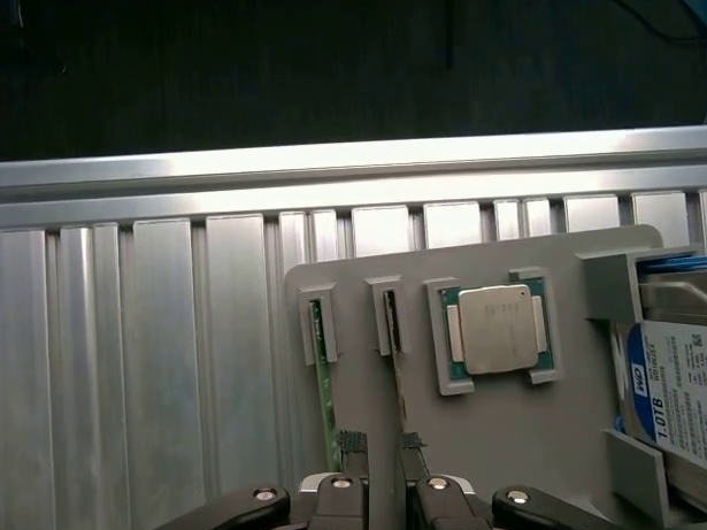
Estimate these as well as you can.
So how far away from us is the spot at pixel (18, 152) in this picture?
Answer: Approximately 107.9cm
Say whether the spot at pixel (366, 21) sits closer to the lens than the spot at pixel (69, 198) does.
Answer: No
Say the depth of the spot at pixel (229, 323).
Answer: Approximately 24.5cm
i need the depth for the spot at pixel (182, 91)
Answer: Approximately 110.8cm
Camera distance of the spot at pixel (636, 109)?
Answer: Approximately 114.5cm
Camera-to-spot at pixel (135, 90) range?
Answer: Approximately 110.5cm
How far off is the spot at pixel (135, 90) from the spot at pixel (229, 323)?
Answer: Approximately 107.9cm
